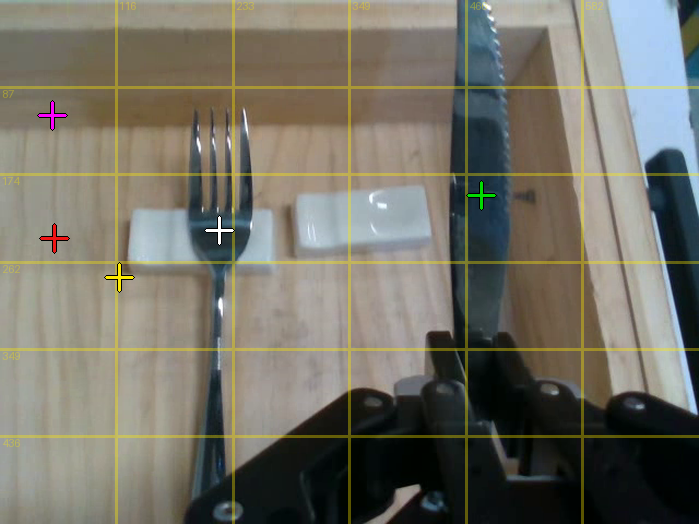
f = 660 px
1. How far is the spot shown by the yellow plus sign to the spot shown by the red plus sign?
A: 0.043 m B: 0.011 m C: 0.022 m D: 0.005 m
A
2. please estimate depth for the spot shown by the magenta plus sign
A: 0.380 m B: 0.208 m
A
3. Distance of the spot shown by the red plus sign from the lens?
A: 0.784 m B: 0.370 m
B
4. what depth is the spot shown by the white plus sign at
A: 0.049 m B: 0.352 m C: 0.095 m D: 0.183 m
B
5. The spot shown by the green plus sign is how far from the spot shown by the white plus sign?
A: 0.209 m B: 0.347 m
A
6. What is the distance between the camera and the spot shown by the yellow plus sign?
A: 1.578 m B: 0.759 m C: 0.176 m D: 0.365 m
D
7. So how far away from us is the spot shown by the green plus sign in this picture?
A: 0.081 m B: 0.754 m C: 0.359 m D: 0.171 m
D
